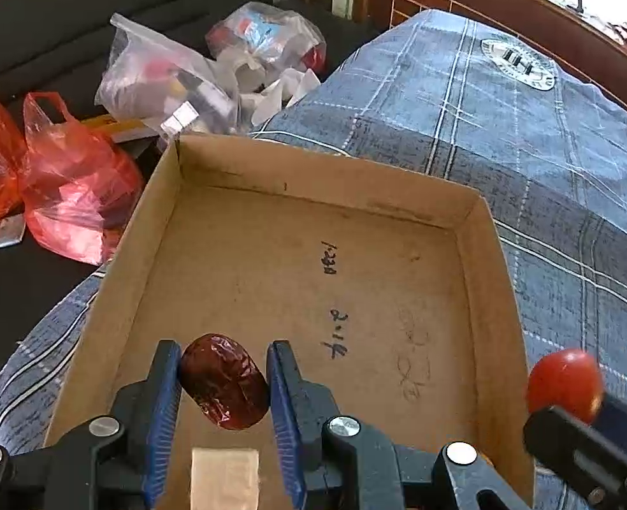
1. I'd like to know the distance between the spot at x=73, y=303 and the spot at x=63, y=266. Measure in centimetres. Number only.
47.0
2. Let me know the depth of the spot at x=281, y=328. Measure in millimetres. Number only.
199
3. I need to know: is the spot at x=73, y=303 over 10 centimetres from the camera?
Yes.
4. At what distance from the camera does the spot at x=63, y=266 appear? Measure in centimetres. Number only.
58.2
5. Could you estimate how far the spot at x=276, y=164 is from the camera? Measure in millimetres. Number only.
238
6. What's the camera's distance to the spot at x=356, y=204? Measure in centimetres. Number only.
25.6
